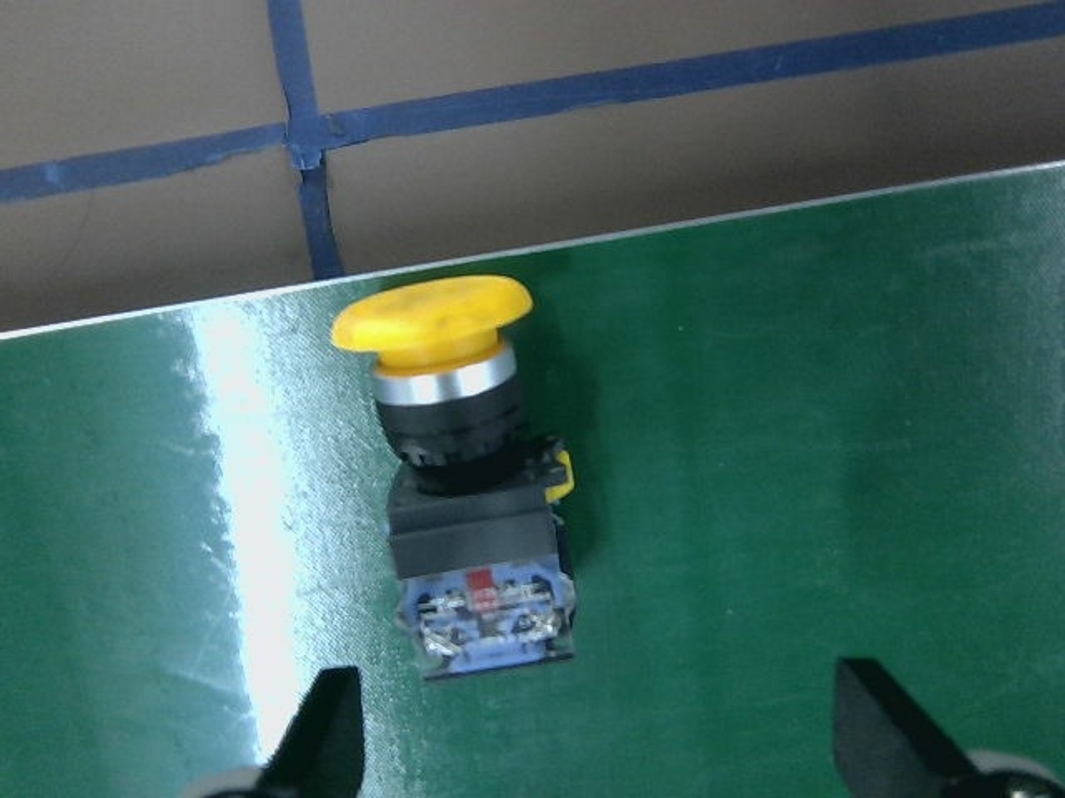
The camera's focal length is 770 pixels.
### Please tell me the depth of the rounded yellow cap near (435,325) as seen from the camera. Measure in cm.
approximately 14.6 cm

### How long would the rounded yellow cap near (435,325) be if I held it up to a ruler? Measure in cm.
approximately 4.0 cm

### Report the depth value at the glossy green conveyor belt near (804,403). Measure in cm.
approximately 17.5 cm

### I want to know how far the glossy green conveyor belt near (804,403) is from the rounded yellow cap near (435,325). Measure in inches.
approximately 3.4 in

